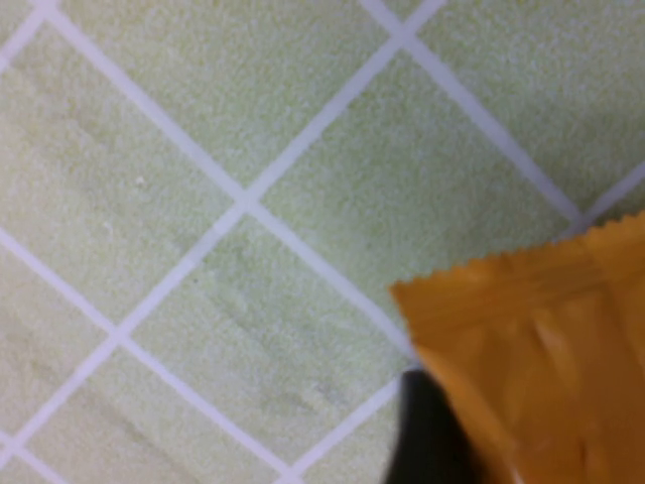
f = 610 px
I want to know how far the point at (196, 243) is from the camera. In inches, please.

The depth is 5in.

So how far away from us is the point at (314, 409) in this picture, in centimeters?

Roughly 13cm.

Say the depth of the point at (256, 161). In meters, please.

About 0.12m from the camera.

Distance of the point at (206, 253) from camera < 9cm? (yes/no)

No

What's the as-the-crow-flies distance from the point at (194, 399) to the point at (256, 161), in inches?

~2in

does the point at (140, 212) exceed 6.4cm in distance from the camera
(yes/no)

Yes

